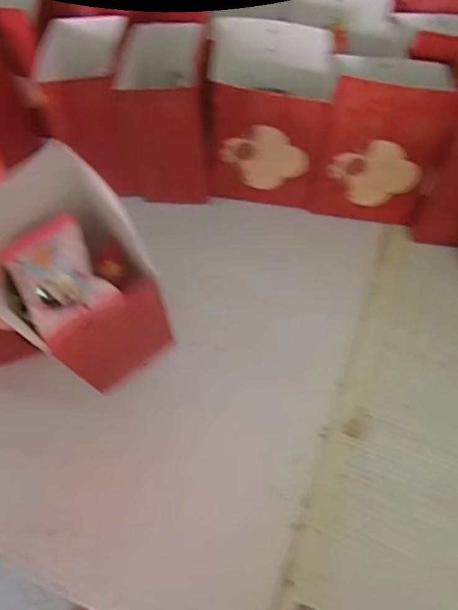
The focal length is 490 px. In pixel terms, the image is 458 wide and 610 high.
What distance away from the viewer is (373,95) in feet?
1.28

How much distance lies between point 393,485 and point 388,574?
0.193 ft

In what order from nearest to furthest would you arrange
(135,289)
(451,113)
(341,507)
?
(135,289)
(341,507)
(451,113)

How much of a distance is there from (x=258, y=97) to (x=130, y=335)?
23.7 centimetres

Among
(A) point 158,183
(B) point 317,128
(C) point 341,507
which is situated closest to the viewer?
(C) point 341,507

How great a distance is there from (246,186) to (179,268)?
11.3 cm

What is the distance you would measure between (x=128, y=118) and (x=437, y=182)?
0.899 feet

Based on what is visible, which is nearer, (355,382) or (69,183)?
(69,183)

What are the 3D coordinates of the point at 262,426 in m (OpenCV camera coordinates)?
(0.026, 0.094, 0.379)

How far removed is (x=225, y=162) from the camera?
1.533ft

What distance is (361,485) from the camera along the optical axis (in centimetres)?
35.0

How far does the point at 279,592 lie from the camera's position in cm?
31.3

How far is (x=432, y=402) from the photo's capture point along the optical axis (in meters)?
0.39

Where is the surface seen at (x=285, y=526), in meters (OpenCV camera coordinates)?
(0.039, 0.152, 0.337)

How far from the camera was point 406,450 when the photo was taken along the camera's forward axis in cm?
36.6

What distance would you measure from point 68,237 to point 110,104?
0.543 feet

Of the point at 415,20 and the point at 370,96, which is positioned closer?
the point at 370,96

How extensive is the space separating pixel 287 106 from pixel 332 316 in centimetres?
18.5

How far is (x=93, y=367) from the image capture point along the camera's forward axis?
0.977ft

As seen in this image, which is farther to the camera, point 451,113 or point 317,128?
point 317,128

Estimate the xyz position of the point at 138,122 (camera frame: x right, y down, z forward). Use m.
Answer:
(-0.079, -0.159, 0.424)

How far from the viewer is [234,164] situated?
1.534 ft

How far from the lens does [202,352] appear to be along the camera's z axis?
412mm
